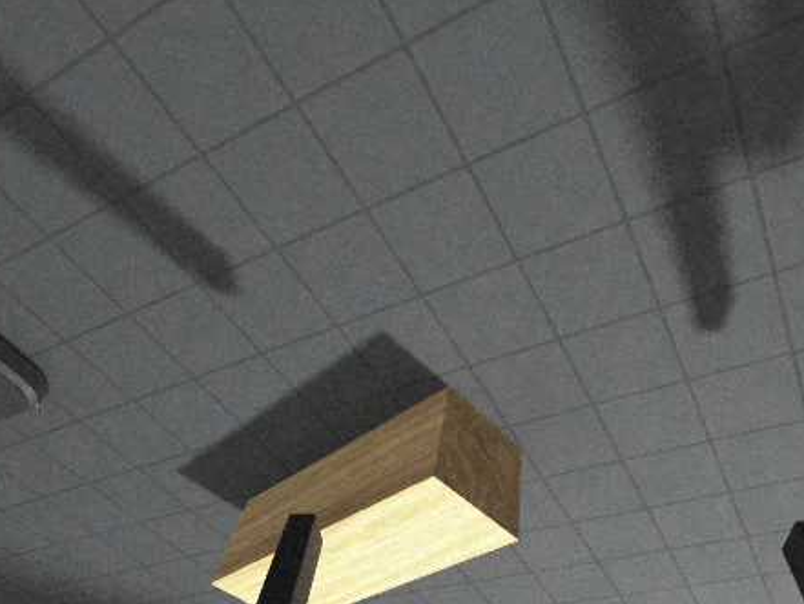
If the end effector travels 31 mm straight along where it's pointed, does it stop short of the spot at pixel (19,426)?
Yes

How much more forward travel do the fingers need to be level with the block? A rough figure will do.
17 mm

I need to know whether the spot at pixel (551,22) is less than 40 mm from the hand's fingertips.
No

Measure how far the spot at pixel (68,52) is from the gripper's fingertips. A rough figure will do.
135 mm

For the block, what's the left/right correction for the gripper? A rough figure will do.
Left 38 mm

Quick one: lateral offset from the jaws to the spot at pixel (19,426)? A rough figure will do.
Left 165 mm

